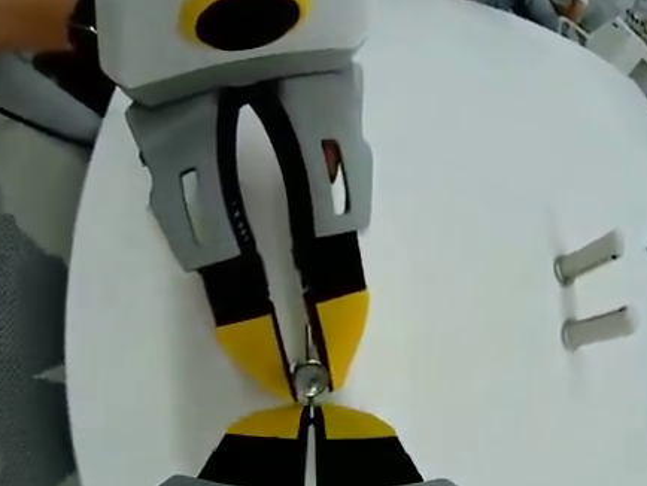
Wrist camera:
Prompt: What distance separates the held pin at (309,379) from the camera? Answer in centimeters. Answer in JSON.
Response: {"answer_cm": 11.0}

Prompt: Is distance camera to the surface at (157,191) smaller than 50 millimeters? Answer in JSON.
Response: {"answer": false}

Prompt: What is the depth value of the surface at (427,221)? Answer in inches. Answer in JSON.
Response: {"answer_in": 8.2}

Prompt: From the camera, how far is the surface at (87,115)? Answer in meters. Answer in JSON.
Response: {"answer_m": 0.219}

